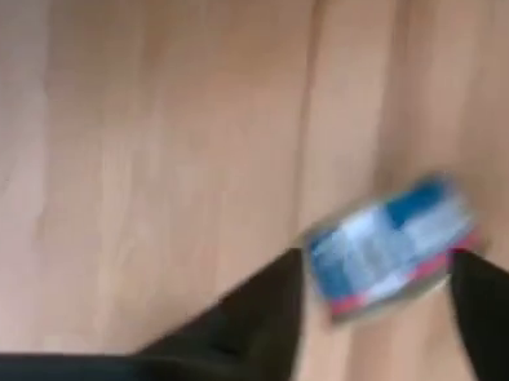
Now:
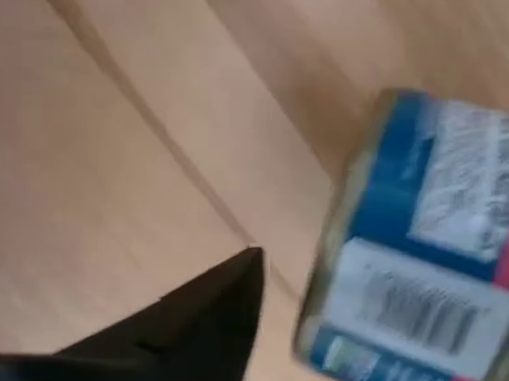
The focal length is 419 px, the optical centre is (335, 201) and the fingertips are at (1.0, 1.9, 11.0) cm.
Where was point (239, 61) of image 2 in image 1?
[372, 117]
